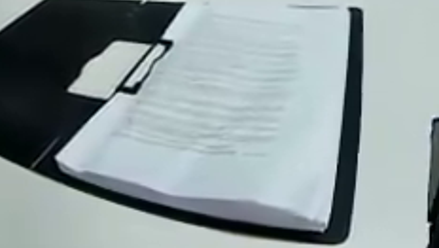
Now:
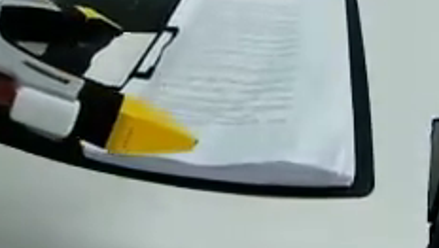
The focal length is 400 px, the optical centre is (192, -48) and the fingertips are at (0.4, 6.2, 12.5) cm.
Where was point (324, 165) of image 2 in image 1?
[298, 208]
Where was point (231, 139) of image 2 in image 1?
[206, 169]
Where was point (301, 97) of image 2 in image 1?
[287, 128]
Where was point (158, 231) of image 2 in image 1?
out of view
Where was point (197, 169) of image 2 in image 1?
[169, 198]
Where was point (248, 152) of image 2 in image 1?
[222, 186]
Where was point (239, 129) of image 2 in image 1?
[216, 159]
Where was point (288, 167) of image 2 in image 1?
[261, 206]
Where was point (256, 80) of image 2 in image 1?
[242, 105]
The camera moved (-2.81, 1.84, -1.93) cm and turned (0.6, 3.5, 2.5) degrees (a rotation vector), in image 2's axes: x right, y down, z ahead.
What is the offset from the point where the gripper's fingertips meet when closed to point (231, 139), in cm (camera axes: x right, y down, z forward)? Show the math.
In image 1: (206, 169)
Lens distortion: large, but it has little effect on this depth
With the camera's turn undone = (206, 169) rotated by (-0.6, -3.5, -2.5) degrees = (191, 174)
Parallax in x = 191 - 231 = -40 px
Pixels from centre = 191 - 192 = -1 px
Depth = (focal length × move right - pixels from centre × move ahead) / parallax = (400 × (-2.81) - (-1) × (-1.93)) / (-40) = (-1124 - 1.93) / (-40) = -1125.93 / (-40) = 28.1 cm
Right of the camera ≈ 3.0 cm
Down from the camera ≈ 14.3 cm
From the fingertips = (right, down, depth) - fingertips = (3.0, 14.3, 28.1) - (0.4, 6.2, 12.5) = (2.6, 8.1, 15.6) cm
If I closed now, would that point be between the fingertips? no
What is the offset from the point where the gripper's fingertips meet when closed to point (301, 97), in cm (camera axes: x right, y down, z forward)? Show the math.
In image 1: (287, 128)
Lens distortion: large, but it has little effect on this depth
With the camera's turn undone = (287, 128) rotated by (-0.6, -3.5, -2.5) degrees = (269, 127)
Parallax in x = 269 - 301 = -32 px
Pixels from centre = 269 - 192 = 77 px
Depth = (focal length × move right - pixels from centre × move ahead) / parallax = (400 × (-2.81) - 77 × (-1.93)) / (-32) = (-1124 - (-148.61)) / (-32) = -975.39 / (-32) = 30.5 cm
Right of the camera ≈ 9.0 cm
Down from the camera ≈ 11.9 cm
From the fingertips = (right, down, depth) - fingertips = (9.0, 11.9, 30.5) - (0.4, 6.2, 12.5) = (8.6, 5.7, 18.0) cm
If I closed now, would that point be between the fingertips? no
